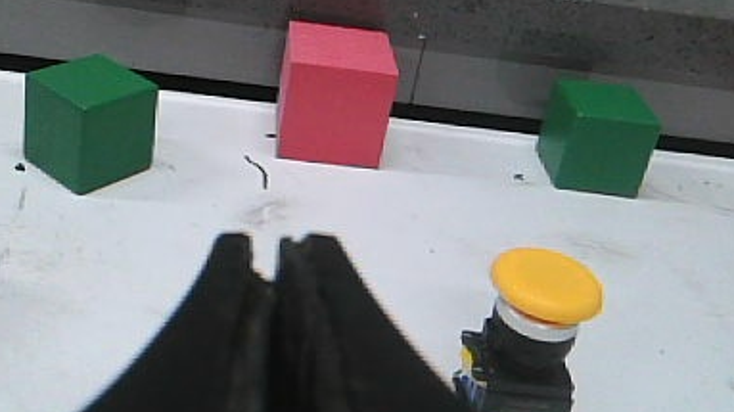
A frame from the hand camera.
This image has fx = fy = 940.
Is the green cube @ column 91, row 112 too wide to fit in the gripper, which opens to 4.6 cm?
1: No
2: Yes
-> 2
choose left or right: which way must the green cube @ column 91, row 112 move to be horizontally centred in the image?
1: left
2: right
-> 2
